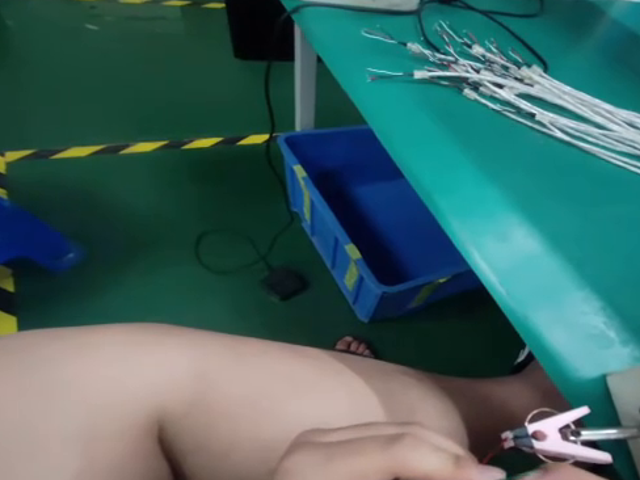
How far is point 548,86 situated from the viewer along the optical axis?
0.429 meters

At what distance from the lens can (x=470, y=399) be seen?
349mm

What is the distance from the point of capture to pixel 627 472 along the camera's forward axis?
0.197 metres

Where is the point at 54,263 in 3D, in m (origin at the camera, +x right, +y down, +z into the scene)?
(-0.553, 0.070, 1.108)

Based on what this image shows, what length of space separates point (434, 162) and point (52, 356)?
317 millimetres

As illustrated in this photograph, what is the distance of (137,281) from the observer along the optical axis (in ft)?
3.605

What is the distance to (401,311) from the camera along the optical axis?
38.45 inches

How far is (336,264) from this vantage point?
1.025m

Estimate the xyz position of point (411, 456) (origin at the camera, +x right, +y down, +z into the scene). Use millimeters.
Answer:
(37, 118, 165)

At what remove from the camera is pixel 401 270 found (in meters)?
1.054

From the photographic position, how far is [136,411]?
0.274 m

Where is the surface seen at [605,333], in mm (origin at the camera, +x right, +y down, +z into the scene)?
(198, 89, 248)

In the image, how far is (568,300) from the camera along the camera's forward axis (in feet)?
0.880

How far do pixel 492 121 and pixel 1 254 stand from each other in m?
0.992

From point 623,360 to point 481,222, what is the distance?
17.0cm
